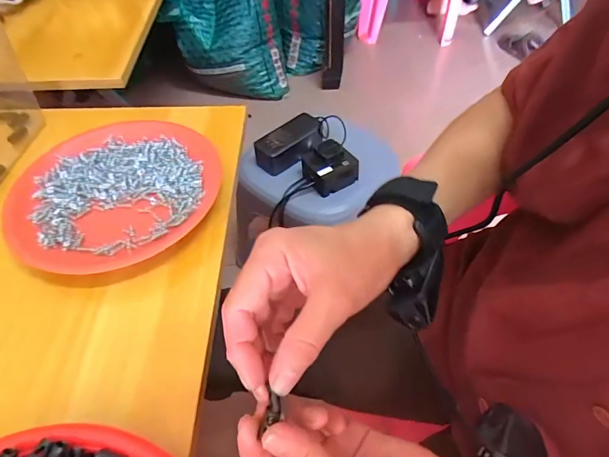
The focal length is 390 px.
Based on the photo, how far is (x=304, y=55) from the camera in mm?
1424

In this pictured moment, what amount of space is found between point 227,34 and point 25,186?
1.010 m

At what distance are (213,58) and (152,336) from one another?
1122 mm

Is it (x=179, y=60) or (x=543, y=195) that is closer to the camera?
(x=543, y=195)

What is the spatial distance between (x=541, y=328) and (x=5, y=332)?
423 mm

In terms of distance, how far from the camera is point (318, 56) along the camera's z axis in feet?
4.716

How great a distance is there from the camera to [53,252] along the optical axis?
1.143ft

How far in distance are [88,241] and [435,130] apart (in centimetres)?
179.9

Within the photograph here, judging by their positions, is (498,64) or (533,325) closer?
(533,325)

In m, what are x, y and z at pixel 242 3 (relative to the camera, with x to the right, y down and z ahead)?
(-0.188, -0.697, 1.214)

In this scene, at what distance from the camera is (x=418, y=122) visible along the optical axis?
1843 millimetres

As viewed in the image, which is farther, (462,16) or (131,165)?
(462,16)

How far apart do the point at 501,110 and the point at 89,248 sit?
38.1 centimetres

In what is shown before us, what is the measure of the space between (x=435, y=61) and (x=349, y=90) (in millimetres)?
446

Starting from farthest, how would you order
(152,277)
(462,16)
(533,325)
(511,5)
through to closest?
(462,16)
(511,5)
(152,277)
(533,325)

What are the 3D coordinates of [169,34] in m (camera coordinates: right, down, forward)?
(-0.408, -0.591, 1.206)

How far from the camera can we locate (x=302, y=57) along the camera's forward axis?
1428mm

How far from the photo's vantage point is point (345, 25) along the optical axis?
53.88 inches

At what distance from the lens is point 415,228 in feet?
0.821

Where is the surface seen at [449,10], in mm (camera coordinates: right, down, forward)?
(573, -855, 1502)

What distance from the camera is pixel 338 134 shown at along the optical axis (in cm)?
76.7

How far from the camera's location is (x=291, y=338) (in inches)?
8.22

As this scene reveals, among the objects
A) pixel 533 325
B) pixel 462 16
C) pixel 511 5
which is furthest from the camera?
pixel 462 16
